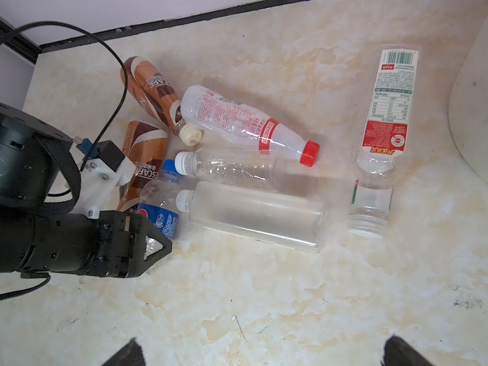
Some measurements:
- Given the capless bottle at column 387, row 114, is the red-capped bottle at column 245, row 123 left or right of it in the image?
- left
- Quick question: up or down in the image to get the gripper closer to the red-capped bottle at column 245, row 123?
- up
